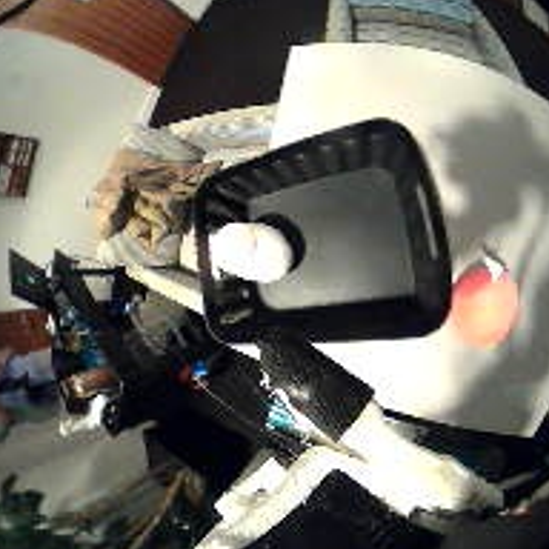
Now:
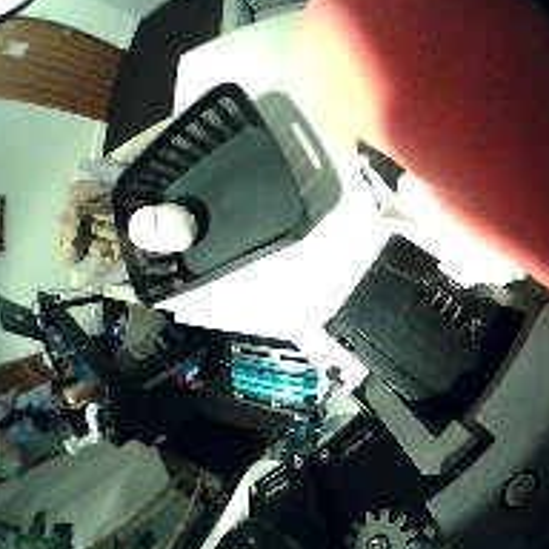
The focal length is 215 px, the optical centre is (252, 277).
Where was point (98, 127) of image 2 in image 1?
[151, 91]
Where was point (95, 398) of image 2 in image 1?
[105, 390]
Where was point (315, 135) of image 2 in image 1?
[440, 209]
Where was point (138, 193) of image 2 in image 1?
[229, 197]
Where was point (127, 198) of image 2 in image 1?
[215, 201]
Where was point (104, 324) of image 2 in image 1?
[116, 297]
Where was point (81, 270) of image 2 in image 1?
[112, 245]
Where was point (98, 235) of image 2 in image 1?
[141, 214]
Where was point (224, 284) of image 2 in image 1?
hidden
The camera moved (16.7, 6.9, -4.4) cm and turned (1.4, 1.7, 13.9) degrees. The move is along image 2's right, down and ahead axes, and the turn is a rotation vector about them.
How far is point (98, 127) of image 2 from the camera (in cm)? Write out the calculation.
Same point in image 1: (151, 91)
Lens distortion: too large to triangulate
Depth ~ 187.0 cm
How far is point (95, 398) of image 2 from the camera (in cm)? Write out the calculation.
Same point in image 1: (105, 390)
Lens distortion: too large to triangulate
Depth ~ 61.7 cm
